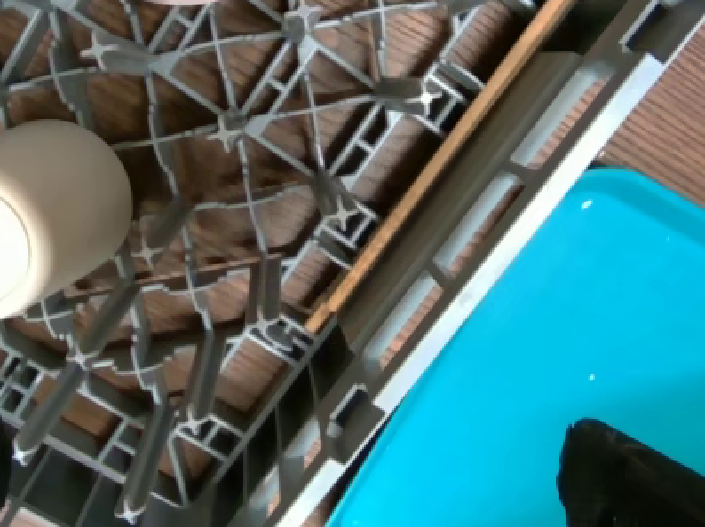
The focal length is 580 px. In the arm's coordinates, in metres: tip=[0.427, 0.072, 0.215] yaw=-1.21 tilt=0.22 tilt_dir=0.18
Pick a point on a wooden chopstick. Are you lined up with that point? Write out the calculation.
Wooden chopstick: at (464, 130)
Where the gripper would land: (269, 208)
Error right in the picture ≈ 0.092 m
Error up in the picture ≈ 0.042 m
Picture right, in the arm's axes = (cos(yaw), sin(yaw)) = (cos(-1.21), sin(-1.21)) = (0.353, -0.936)
Picture up, in the arm's axes = (-sin(yaw), cos(yaw)) = (0.936, 0.353)
Move = error right * picture right + error up * picture up = 0.092 * (0.353, -0.936) + 0.042 * (0.936, 0.353) = (0.072, -0.071) m
Target = tip + move = (0.427, 0.072) + (0.072, -0.071) = (0.499, 0.001) m
Distance to move = sqrt(0.072^2 + (-0.071)^2) = 0.101 m
Lined up (within 0.02 m)? 0.101 >= 0.02, so no
